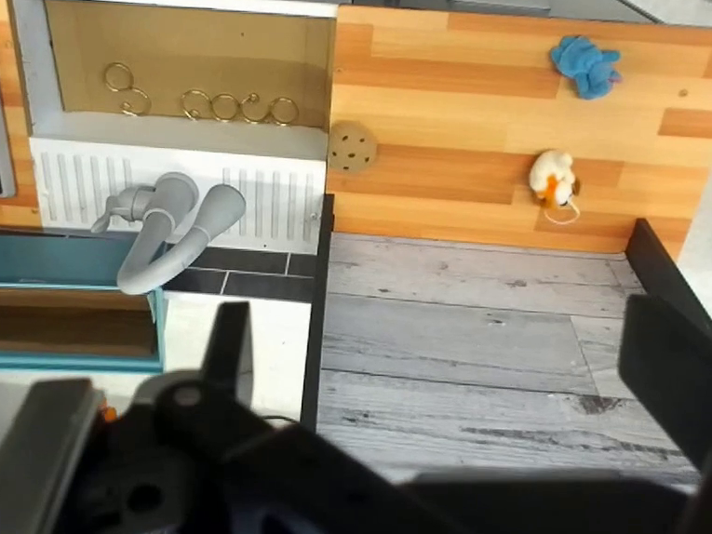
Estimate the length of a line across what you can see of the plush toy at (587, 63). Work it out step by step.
True size ≈ 6.9 cm
Edges: (562, 38), (610, 86)
Apparent size = √((610 − 562)² + (86 − 38)²) = 68 px
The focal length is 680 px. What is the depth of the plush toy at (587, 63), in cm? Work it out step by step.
Depth = focal length × true size ÷ apparent size = 680 × 6.9 ÷ 68 = 69.0 cm
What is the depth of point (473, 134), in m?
0.730
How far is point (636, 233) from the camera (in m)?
0.776
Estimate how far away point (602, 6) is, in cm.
77.2
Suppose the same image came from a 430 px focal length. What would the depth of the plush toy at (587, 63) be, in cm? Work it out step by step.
Depth = focal length × true size ÷ apparent size = 430 × 6.9 ÷ 68 = 43.6 cm
